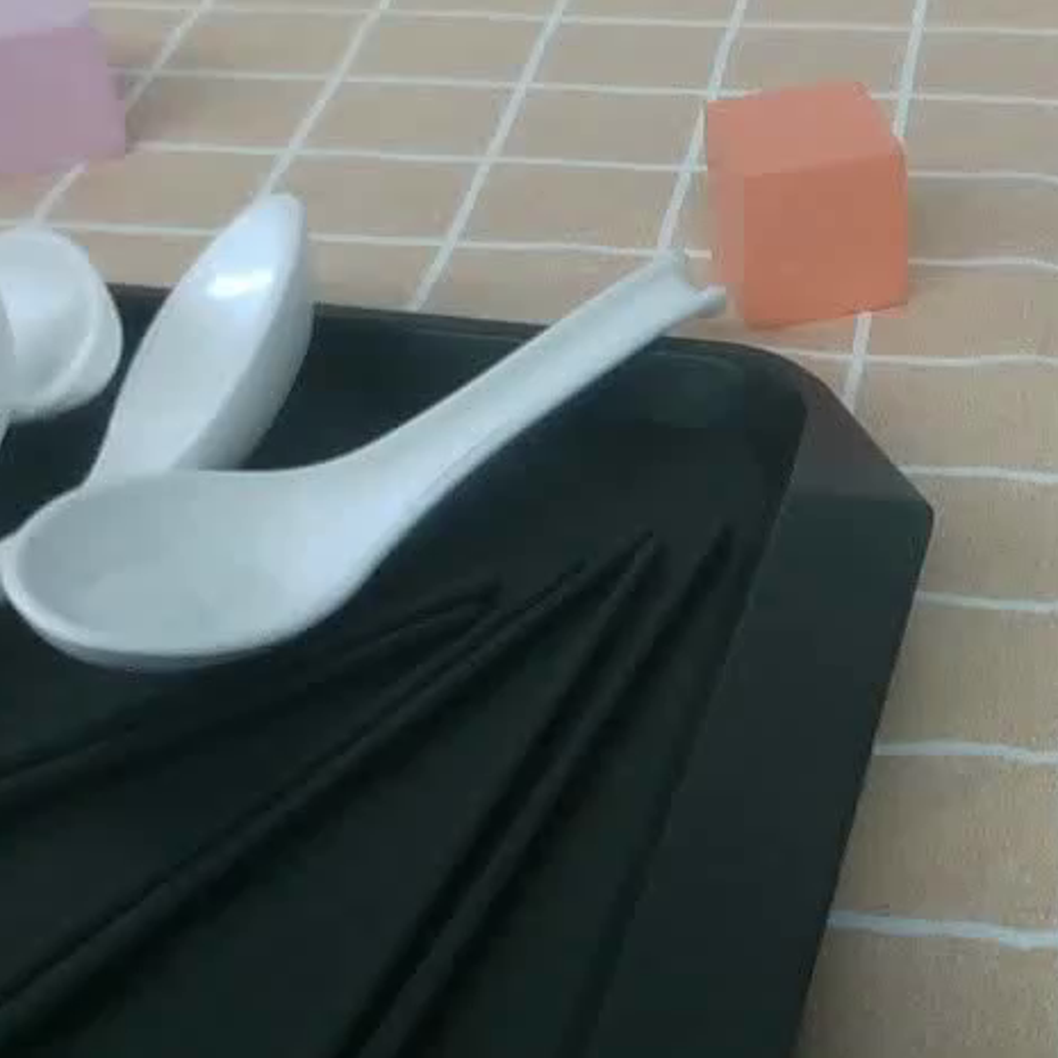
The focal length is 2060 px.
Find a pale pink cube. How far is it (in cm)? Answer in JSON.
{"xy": [28, 69], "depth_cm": 52.8}
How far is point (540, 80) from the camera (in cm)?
58.4
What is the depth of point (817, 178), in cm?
44.1
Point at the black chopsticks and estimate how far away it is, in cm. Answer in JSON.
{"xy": [233, 854], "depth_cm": 33.9}
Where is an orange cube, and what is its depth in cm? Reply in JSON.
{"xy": [804, 201], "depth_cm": 44.5}
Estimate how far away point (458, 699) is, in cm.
36.8
